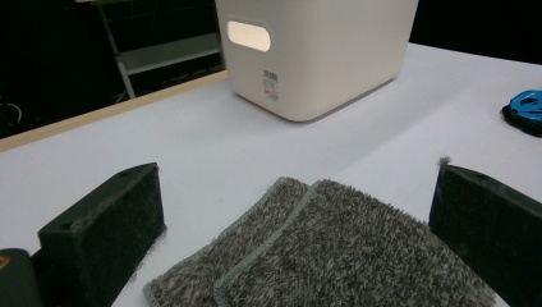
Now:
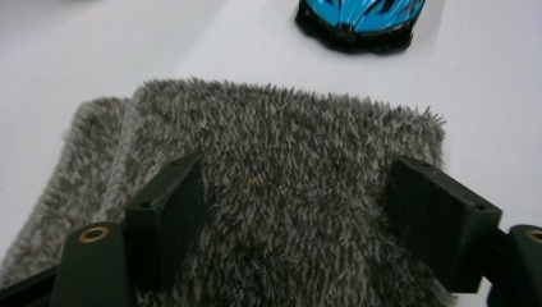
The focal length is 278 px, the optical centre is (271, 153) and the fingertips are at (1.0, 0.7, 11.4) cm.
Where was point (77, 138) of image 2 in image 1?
[273, 192]
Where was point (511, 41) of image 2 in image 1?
out of view
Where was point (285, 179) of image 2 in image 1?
[383, 256]
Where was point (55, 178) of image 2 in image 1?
[255, 206]
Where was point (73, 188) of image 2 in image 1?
[263, 215]
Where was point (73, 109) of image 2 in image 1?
[276, 177]
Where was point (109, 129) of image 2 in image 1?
[290, 194]
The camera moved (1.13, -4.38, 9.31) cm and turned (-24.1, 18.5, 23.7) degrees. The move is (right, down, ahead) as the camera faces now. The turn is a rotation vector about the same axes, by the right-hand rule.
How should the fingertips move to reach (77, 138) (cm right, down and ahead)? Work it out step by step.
In image 1: (273, 192)
Lens distortion: small
Without the rotation = (273, 192) rotated by (24.1, -18.5, -23.7) degrees = (172, 90)
Parallax in x = 172 - 77 = 95 px
Pixels from centre = 172 - 271 = -99 px
Depth = (focal length · move right - pixels from centre · move ahead) / parallax = (278 · 1.13 - (-99) · 9.31) / 95 = (314.14 - (-921.69)) / 95 = 1235.83 / 95 = 13.0 cm
Right of the camera = (x - centre x) · depth / focal length = (77 - 271) · 13.0 / 278 = -9.1 cm
Down from the camera = (y - centre y) · depth / focal length = (138 - 153) · 13.0 / 278 = -0.7 cm
Offset = (right, down, depth) - fingertips = (-9.1, -0.7, 13.0) - (1.0, 0.7, 11.4) = (-10.1, -1.4, 1.6) cm
Between the fingers? no
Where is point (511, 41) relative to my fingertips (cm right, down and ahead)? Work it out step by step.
In image 1: out of view, so can't triangulate
Estimated depth ≈ 15.3 cm
Right of the camera ≈ 13.4 cm
Down from the camera ≈ -6.2 cm
Offset = (right, down, depth) - fingertips = (13.4, -6.2, 15.3) - (1.0, 0.7, 11.4) = (12.4, -6.9, 3.9) cm
Between the fingers? no
